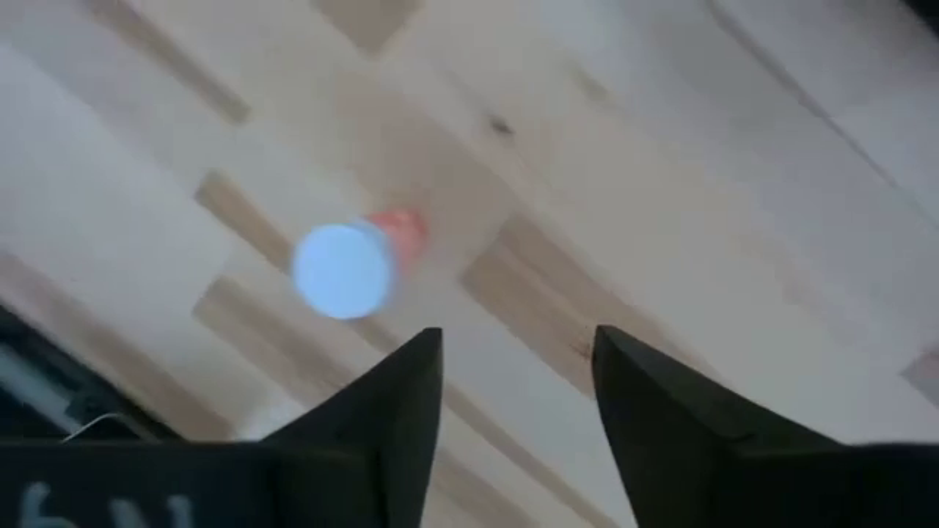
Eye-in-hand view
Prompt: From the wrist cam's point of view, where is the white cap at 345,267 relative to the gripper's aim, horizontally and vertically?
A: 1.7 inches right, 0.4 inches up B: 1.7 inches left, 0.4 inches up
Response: B

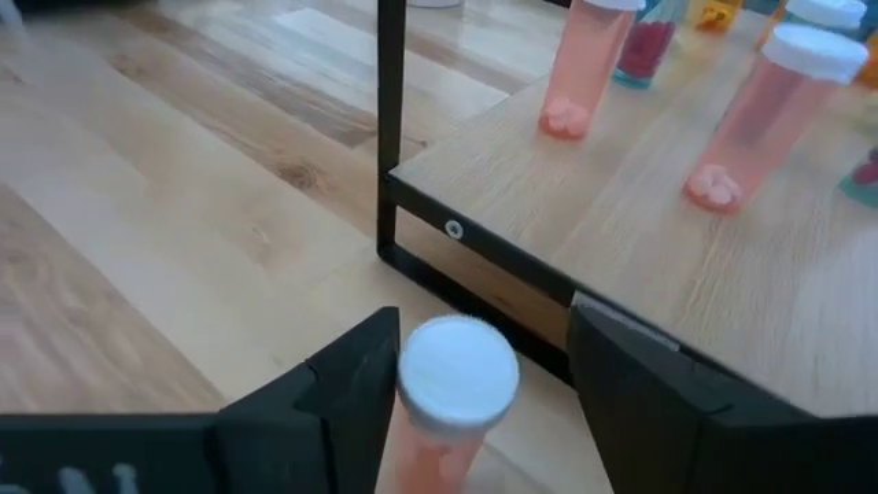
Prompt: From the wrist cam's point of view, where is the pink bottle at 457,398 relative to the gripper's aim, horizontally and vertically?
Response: 0.3 inches left, 0.1 inches down

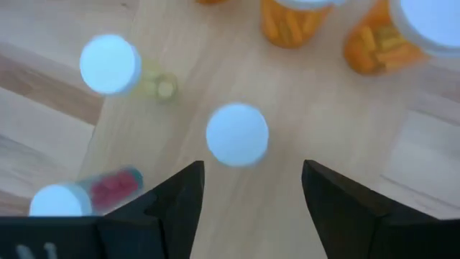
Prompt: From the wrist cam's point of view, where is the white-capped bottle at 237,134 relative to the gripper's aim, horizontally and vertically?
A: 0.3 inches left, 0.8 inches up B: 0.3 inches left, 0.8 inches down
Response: A

